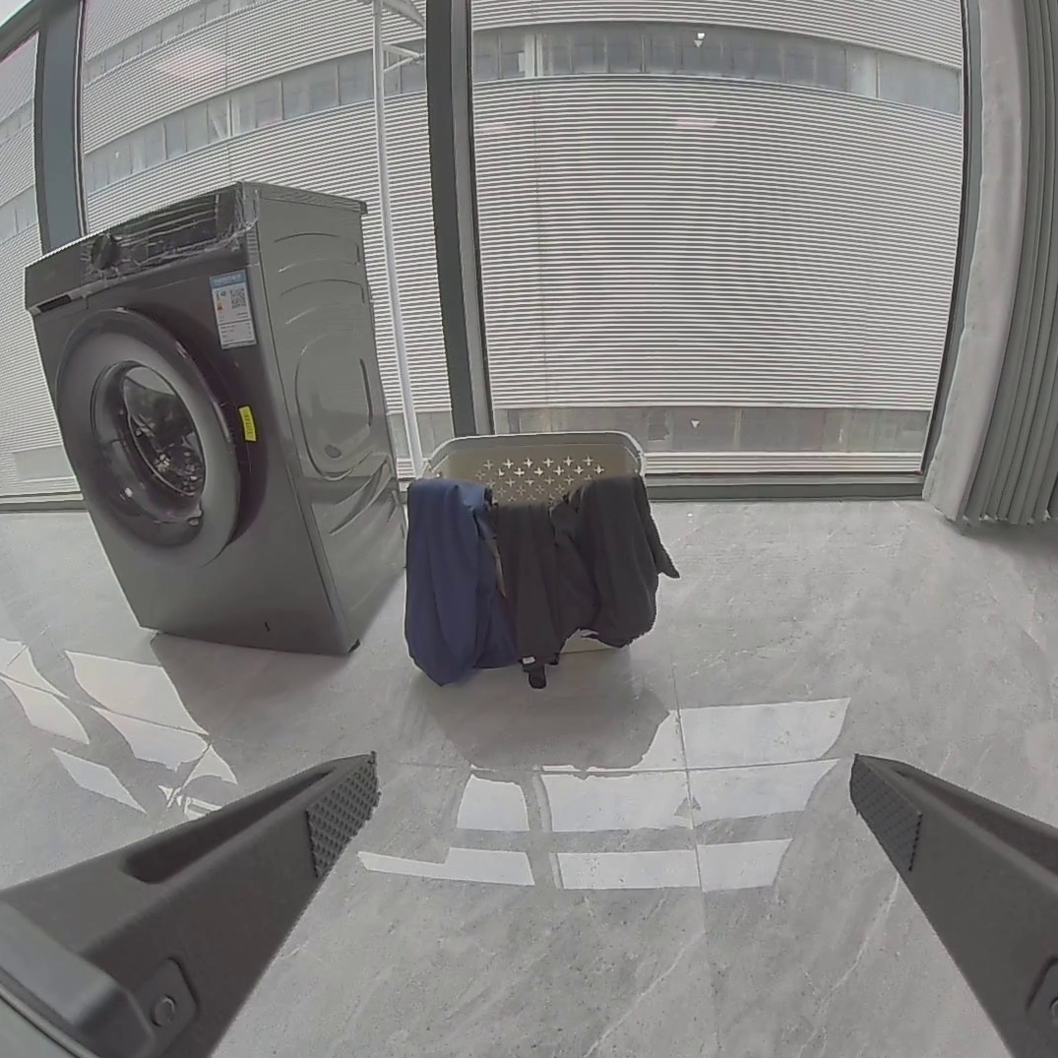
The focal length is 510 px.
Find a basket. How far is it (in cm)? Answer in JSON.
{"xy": [530, 466], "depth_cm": 101.9}
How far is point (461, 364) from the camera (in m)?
1.287
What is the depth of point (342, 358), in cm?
88.3
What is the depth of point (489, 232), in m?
1.284
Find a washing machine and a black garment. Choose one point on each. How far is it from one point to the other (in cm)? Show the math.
Washing machine: pixel (209, 334), depth ≈ 63.3 cm
Black garment: pixel (615, 533), depth ≈ 77.4 cm
Offset in the image plane ≈ 68.1 cm
Depth offset = 77.4 - 63.3 = 14.1 cm
Total distance = sqrt(offset in the image plane^2 + depth offset^2) = sqrt(68.1^2 + 14.1^2) = 69.5 cm
